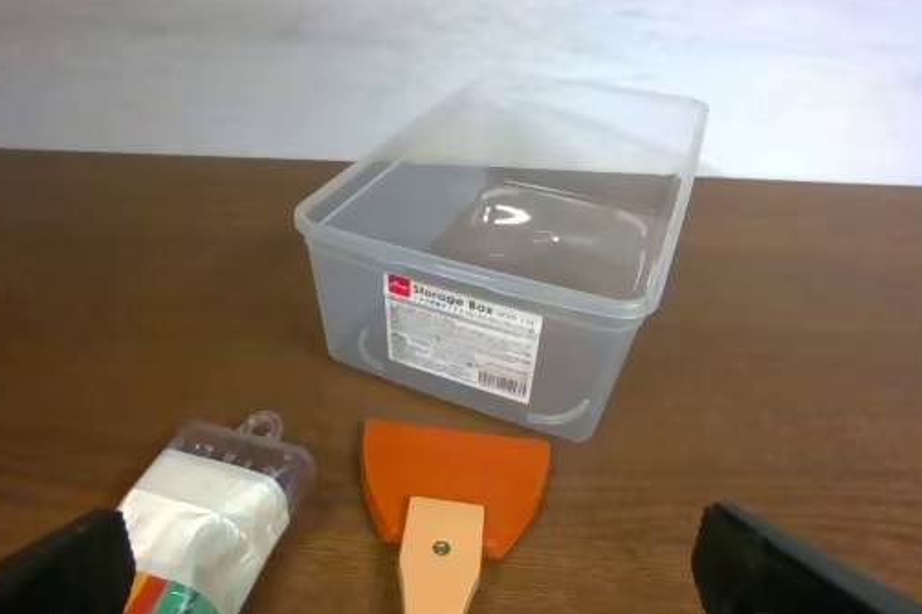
1. left or right for the wooden handle seen at (453, 501)
(A) right (B) left
A
2. How far in the gripper's pointing direction does the wooden handle seen at (453, 501) lie beyond the fingertips?
(A) 0.14 meters (B) 0.55 meters (C) 0.35 meters (D) 0.22 meters
A
